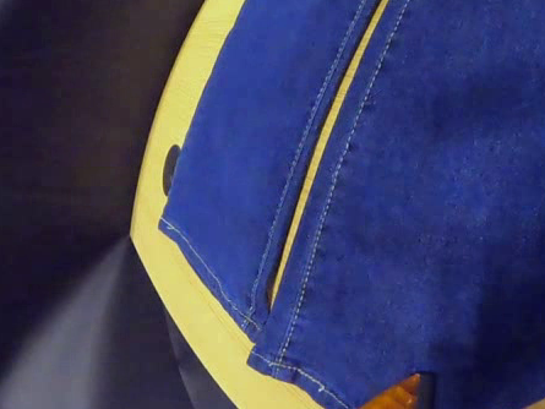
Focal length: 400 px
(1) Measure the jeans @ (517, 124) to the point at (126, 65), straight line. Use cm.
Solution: About 42.7 centimetres, straight-line.
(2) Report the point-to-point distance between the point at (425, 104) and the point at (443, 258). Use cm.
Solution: Around 7.2 centimetres, point to point.
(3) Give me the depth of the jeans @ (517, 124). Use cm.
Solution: Somewhere near 11.1 centimetres.
